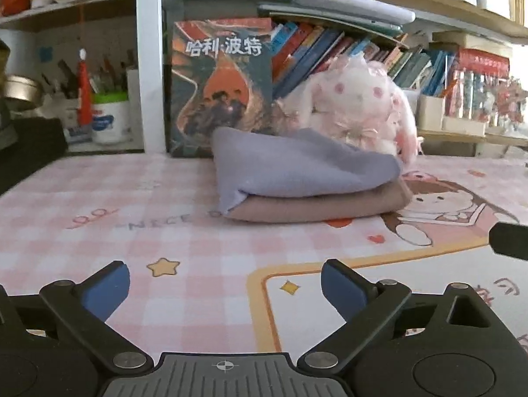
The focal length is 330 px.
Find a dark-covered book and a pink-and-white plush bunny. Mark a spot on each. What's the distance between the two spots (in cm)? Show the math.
Dark-covered book: at (221, 59), depth ≈ 49.5 cm
Pink-and-white plush bunny: at (350, 103), depth ≈ 47.2 cm
Offset in the image plane ≈ 21.3 cm
Depth offset = 49.5 − 47.2 = 2.3 cm
Straight-line distance = √(offset in the image plane² + depth offset²) = √(21.3² + 2.3²) = 21.4 cm
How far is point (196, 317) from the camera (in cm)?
19.3
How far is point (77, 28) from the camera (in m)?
0.74
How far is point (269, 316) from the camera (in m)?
0.19
